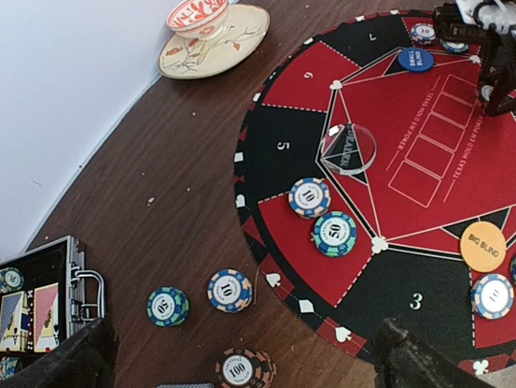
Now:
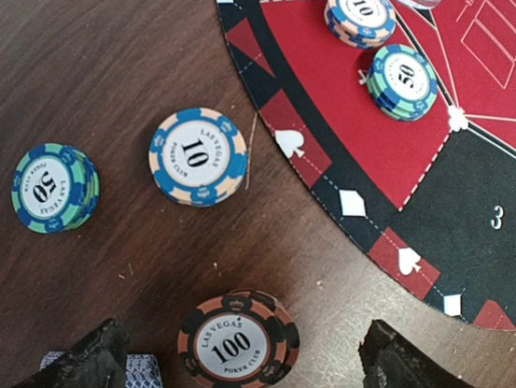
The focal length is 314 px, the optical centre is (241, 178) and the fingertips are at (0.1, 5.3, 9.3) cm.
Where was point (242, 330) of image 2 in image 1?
[241, 362]
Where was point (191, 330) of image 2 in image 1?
[221, 362]
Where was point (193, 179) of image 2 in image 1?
[226, 301]
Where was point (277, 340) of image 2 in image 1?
[256, 367]
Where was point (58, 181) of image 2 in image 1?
[169, 304]
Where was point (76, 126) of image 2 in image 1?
[176, 278]
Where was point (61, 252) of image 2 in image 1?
[171, 336]
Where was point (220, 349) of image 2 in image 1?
[232, 370]
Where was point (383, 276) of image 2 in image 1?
[327, 343]
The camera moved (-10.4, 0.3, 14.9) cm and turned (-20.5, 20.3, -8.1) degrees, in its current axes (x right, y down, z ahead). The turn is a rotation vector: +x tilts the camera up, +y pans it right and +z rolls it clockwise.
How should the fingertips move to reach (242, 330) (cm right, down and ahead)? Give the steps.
Same point in image 1: (241, 362)
Lens distortion: noticeable, but triangulation still works here
Without the rotation = (241, 362) rotated by (20.5, -20.3, 8.1) degrees = (114, 230)
Shift in x = 114 - 242 = -128 px
Pixels from centre = 114 - 241 = -127 px
Depth = (focal length · move right - pixels from centre · move ahead) / shift = (314 · (-10.4) - (-127) · 14.9) / (-128) = (-3265.6 - (-1892.3)) / (-128) = -1373.3 / (-128) = 10.7 cm
Right of the camera ≈ 0.1 cm
Down from the camera ≈ 5.6 cm
Offset = (right, down, depth) - fingertips = (0.1, 5.6, 10.7) - (0.1, 5.3, 9.3) = (0.0, 0.3, 1.4) cm
Between the fingers? maybe
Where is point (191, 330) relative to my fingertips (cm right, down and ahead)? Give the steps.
Same point in image 1: (221, 362)
Lens distortion: too large to triangulate
Estimated depth ≈ 10.4 cm
Right of the camera ≈ -1.8 cm
Down from the camera ≈ 5.5 cm
Offset = (right, down, depth) - fingertips = (-1.8, 5.5, 10.4) - (0.1, 5.3, 9.3) = (-1.9, 0.2, 1.1) cm
Between the fingers? maybe
